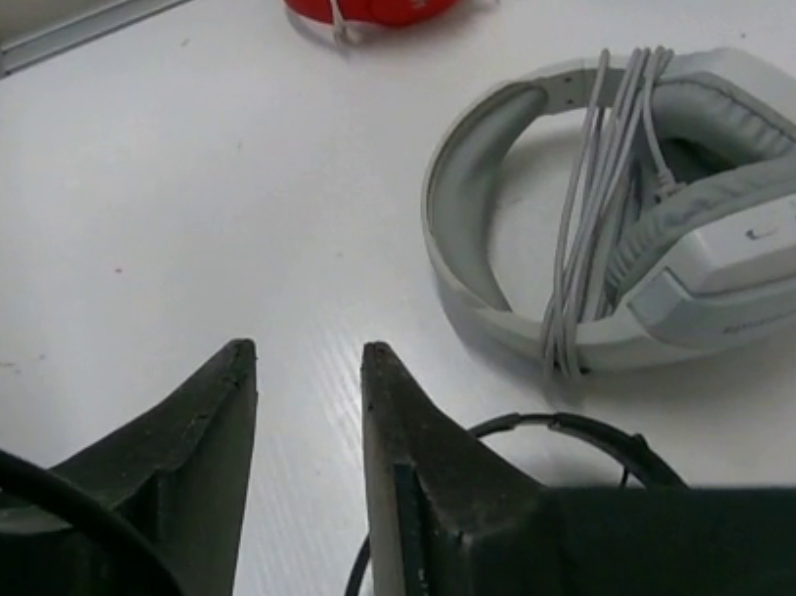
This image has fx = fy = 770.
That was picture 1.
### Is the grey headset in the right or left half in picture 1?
right

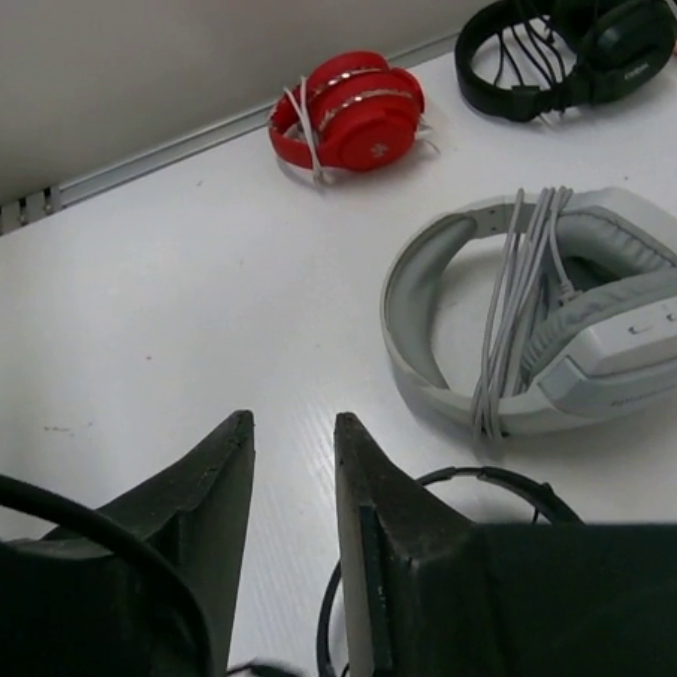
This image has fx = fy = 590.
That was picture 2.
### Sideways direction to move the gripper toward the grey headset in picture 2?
right

